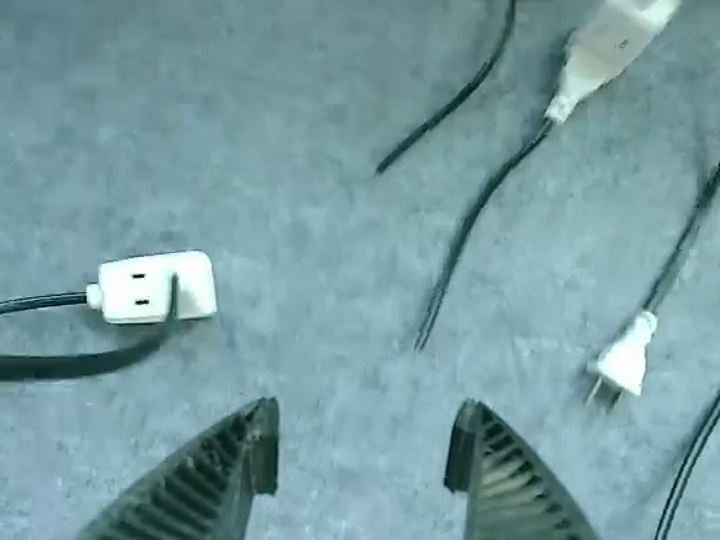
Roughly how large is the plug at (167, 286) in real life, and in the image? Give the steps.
Actual size ~ 5.7 cm
Edges: (86, 296), (213, 282)
Apparent size = sqrt((213 - 86)**2 + (296 - 282)**2) = 128 px
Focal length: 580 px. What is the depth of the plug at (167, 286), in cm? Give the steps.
Depth = focal length * actual size / apparent size = 580 * 5.7 / 128 = 25.8 cm
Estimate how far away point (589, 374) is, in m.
0.290
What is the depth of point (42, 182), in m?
0.282
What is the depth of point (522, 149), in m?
0.291
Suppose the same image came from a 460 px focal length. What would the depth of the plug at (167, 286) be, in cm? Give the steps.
Depth = focal length * actual size / apparent size = 460 * 5.7 / 128 = 20.5 cm
